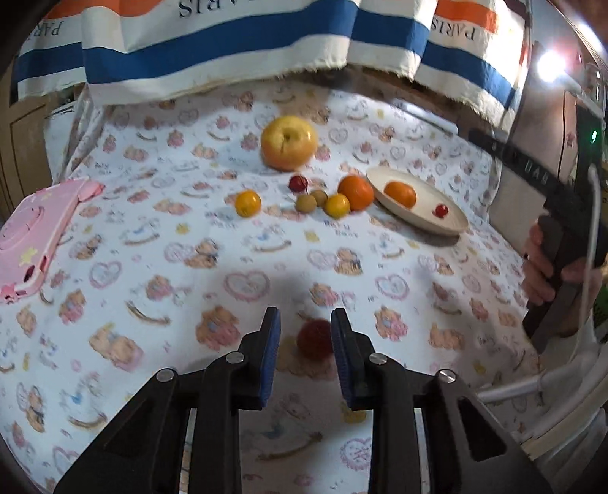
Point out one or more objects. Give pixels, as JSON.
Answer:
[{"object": "fuzzy red fruit", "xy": [314, 339]}]

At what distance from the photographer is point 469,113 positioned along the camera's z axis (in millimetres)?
377

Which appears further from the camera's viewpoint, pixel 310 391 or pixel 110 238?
pixel 110 238

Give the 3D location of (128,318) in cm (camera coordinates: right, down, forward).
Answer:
(-12.6, 4.7, 12.9)

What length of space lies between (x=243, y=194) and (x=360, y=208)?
14.5cm

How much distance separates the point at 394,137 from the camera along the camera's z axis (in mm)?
390

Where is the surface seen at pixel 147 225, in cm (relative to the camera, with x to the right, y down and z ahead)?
(-16.3, -3.0, 20.5)

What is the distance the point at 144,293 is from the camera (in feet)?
0.49

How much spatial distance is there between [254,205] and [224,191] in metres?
0.07

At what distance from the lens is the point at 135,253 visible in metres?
0.17

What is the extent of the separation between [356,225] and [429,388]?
0.745 feet

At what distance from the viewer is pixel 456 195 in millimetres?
477

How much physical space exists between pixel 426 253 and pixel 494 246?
0.27 meters

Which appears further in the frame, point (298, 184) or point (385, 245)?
point (298, 184)

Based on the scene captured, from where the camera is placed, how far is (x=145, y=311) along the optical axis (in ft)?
0.46

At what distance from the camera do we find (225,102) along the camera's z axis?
30.7 cm

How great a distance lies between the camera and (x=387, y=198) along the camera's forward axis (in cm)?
29.6
